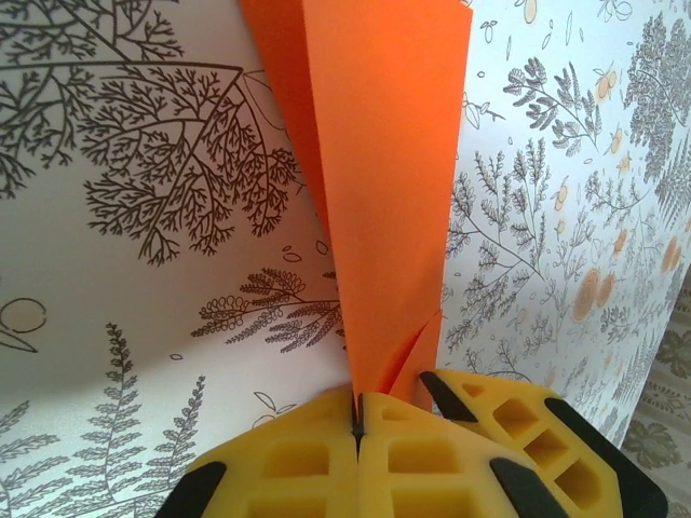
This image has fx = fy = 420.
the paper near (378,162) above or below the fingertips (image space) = above
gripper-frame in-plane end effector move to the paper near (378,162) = 0.6 centimeters to the right, 4.4 centimeters up
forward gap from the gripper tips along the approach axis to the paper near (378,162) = 5.2 centimeters
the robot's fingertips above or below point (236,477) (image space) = above
